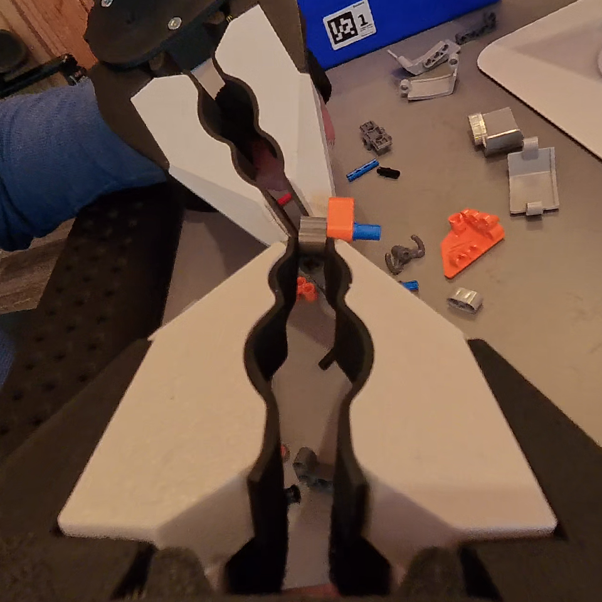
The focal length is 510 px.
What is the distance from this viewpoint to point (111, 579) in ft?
0.193

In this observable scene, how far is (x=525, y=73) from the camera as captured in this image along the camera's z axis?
34.5 centimetres

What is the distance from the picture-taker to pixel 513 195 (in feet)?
0.913

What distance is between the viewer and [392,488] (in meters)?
0.069

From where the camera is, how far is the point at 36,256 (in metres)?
2.186

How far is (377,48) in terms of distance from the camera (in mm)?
456

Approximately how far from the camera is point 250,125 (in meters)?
0.232

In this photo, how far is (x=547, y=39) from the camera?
36.1 centimetres

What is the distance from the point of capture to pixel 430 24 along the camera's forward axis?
440mm
